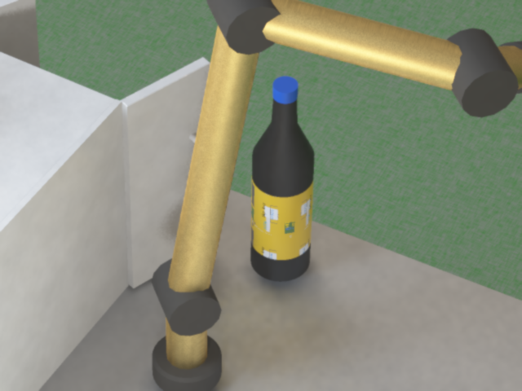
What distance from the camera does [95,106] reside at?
271.0 cm

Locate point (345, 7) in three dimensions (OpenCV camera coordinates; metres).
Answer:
(0.162, -0.360, 4.470)

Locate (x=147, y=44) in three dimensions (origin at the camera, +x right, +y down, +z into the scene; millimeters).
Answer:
(-214, -284, 4386)

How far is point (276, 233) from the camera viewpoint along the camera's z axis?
2.885 metres

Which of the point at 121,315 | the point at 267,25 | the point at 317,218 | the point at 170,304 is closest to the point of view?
the point at 267,25

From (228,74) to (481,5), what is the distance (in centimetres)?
206.2

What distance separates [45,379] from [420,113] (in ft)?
5.214

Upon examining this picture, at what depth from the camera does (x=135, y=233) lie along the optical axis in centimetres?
286.5

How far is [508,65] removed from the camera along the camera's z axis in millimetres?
2424

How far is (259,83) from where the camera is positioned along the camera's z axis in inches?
169.79

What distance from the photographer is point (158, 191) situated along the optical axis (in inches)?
112.05

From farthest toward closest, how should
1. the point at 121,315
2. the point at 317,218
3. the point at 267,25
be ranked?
the point at 317,218 → the point at 121,315 → the point at 267,25

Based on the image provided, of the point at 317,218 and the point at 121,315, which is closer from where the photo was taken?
the point at 121,315

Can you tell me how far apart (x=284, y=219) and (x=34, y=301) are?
1.131 feet

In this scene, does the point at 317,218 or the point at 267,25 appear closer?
the point at 267,25

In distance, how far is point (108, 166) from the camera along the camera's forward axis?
275.2 centimetres

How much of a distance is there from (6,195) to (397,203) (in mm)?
1581

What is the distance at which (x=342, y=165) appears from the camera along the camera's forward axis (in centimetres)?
416.1

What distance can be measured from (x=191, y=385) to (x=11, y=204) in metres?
0.350

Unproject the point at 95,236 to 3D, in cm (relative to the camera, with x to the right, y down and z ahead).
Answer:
(-19.9, 4.9, 279.1)

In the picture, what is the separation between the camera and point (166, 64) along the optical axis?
14.257 ft

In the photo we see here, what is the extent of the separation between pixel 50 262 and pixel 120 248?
0.585ft
